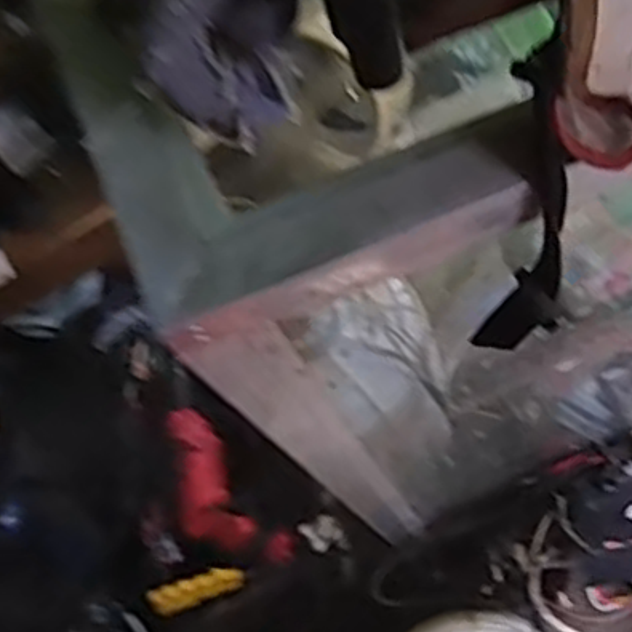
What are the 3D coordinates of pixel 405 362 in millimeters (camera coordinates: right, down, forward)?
(101, 51, 1070)

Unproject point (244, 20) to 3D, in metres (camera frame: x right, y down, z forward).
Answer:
(-0.024, -0.104, 0.353)

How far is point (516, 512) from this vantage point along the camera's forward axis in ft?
3.26

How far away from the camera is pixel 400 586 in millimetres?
1202

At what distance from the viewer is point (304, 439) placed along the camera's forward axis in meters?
1.07

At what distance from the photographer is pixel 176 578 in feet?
4.19

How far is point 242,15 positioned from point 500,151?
0.10 meters

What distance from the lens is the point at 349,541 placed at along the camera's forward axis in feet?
3.87

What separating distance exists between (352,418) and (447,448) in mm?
112

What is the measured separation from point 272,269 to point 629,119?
14.3 cm

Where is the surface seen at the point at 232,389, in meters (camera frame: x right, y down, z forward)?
(-0.084, 0.079, 1.072)

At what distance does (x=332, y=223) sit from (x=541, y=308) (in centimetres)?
11.6

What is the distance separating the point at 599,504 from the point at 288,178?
23.14 inches

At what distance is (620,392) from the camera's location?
3.489 feet

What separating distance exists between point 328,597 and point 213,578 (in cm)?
16.4

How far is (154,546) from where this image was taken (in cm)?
128.8

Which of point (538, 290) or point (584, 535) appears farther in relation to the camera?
point (584, 535)

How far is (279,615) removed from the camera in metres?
1.30

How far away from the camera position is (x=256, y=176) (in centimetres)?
50.1
